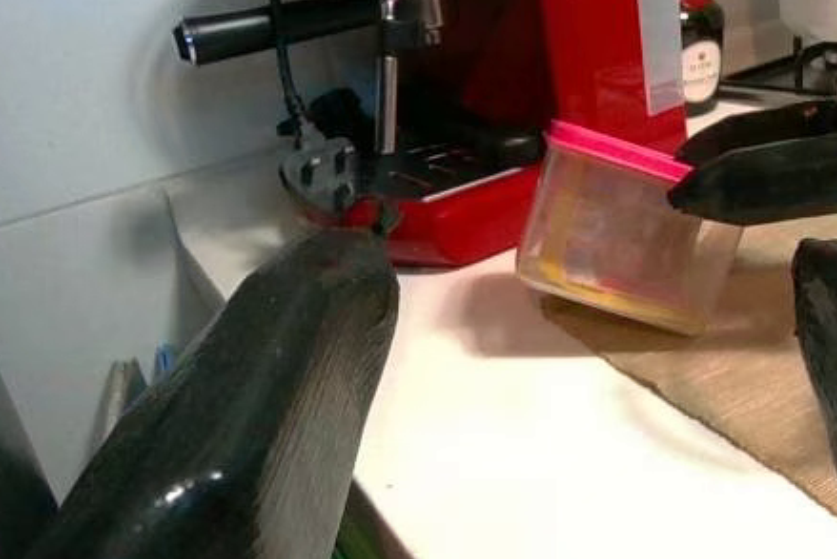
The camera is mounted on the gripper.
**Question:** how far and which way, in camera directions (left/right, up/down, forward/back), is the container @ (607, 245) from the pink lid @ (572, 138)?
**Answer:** right: 1.6cm, down: 4.5cm and forward: 1.4cm

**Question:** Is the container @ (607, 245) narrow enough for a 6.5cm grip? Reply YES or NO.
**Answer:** NO

